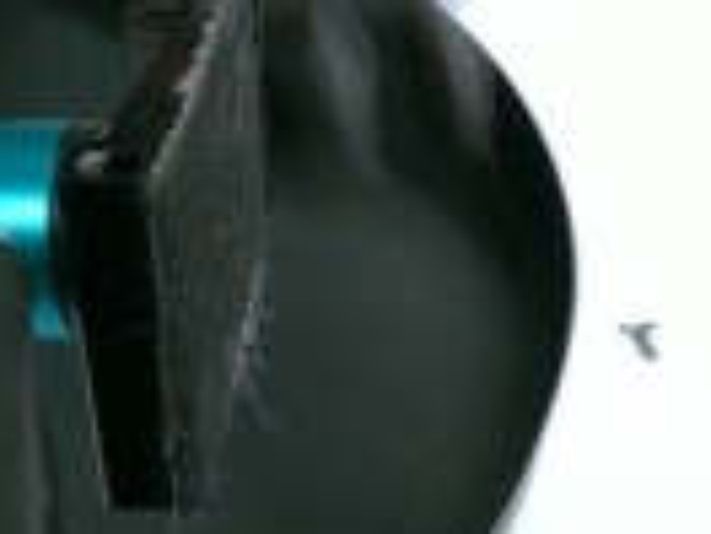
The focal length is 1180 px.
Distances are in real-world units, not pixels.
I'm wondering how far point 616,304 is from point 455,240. ~3.4 centimetres
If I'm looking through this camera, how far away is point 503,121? ~21.5 centimetres
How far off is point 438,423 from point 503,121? ~5.6 centimetres
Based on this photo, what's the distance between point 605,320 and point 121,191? ~16.4 centimetres
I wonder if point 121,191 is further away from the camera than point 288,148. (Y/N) N
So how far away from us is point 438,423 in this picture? ~21.0 centimetres
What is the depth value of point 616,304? ~22.8 centimetres
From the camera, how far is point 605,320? ~22.7 centimetres
